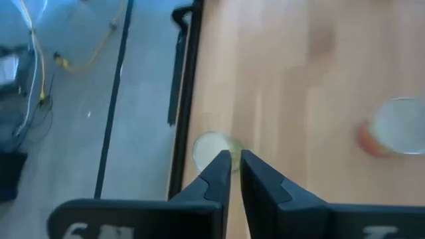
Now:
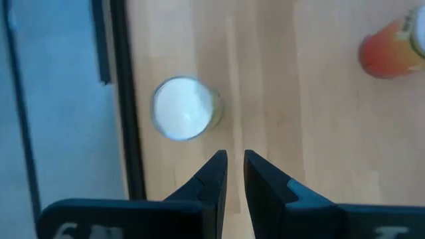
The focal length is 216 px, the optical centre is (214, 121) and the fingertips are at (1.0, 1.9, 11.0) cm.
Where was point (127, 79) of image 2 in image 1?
[184, 125]
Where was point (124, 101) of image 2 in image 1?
[178, 139]
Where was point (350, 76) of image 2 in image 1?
[348, 150]
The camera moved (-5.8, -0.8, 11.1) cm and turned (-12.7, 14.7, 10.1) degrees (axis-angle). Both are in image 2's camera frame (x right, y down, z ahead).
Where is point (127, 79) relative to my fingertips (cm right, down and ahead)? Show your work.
In image 1: (184, 125)
Lens distortion: small
With the camera's turn undone = (184, 125) rotated by (12.7, -14.7, -10.1) degrees = (120, 86)
Shift in x = 120 − 127 = -7 px, too small to triangulate
Estimated depth ≈ 32.2 cm
Right of the camera = (x − centre x) × depth ÷ focal length = (127 − 214) × 32.2 ÷ 216 = -13.0 cm
Down from the camera = (y − centre y) × depth ÷ focal length = (79 − 121) × 32.2 ÷ 216 = -6.3 cm
Offset = (right, down, depth) − fingertips = (-13.0, -6.3, 32.2) − (1.0, 1.9, 11.0) = (-14.0, -8.2, 21.2) cm
If I closed now, would that point be between the fingertips? no
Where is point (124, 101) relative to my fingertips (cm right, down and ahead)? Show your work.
In image 1: (178, 139)
Lens distortion: small
With the camera's turn undone = (178, 139) rotated by (12.7, -14.7, -10.1) degrees = (117, 102)
Shift in x = 117 − 124 = -7 px, too small to triangulate
Estimated depth ≈ 32.1 cm
Right of the camera = (x − centre x) × depth ÷ focal length = (124 − 214) × 32.1 ÷ 216 = -13.4 cm
Down from the camera = (y − centre y) × depth ÷ focal length = (101 − 121) × 32.1 ÷ 216 = -3.0 cm
Offset = (right, down, depth) − fingertips = (-13.4, -3.0, 32.1) − (1.0, 1.9, 11.0) = (-14.4, -4.9, 21.1) cm
If I closed now, would that point be between the fingertips? no
